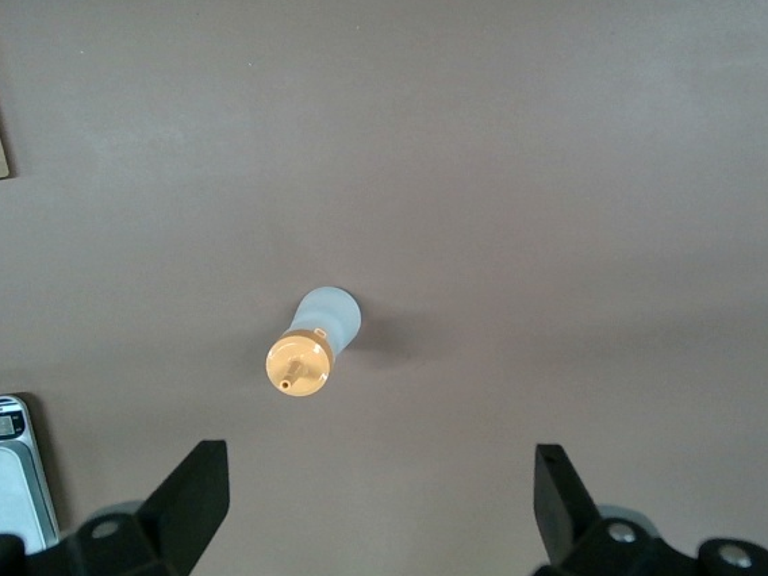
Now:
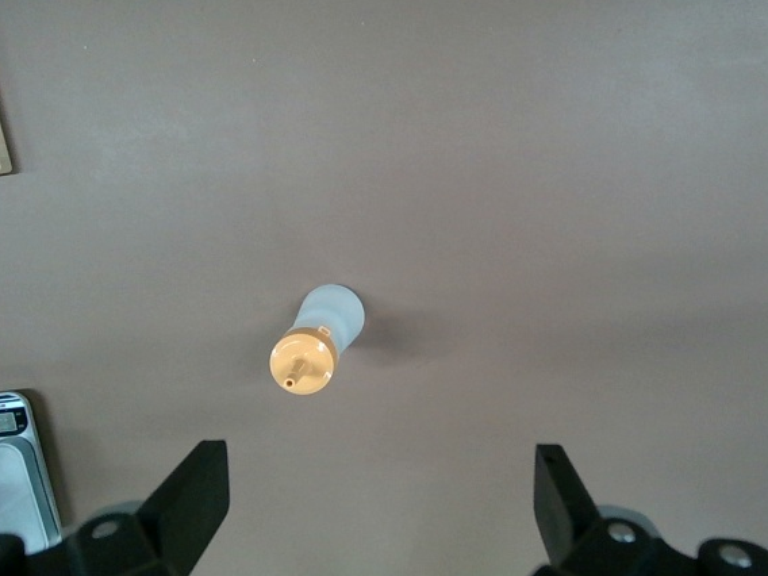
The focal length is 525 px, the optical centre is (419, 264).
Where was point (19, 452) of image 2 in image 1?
[16, 455]
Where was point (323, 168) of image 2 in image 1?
[319, 171]
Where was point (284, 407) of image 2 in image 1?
[281, 408]
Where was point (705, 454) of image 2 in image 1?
[700, 454]
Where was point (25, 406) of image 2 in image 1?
[22, 409]
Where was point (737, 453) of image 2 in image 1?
[733, 453]
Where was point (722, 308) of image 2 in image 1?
[717, 309]
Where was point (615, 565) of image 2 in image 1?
on the gripper
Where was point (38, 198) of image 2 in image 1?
[35, 202]
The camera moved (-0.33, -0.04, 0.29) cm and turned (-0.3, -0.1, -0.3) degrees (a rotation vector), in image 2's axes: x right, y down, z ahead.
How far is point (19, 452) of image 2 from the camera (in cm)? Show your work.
In image 1: (16, 455)
Lens distortion: small
Corrected for the turn = (16, 455) rotated by (0.3, 0.1, 0.3) degrees = (17, 450)
Parallax in x = 17 - 19 = -2 px, too small to triangulate
Depth: about 57.7 cm
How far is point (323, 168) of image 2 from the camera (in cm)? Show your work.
In image 1: (319, 171)
Lens distortion: small
Corrected for the turn = (319, 171) rotated by (0.3, 0.1, 0.3) degrees = (320, 168)
Parallax in x = 320 - 323 = -3 px, too small to triangulate
Depth: about 55.4 cm
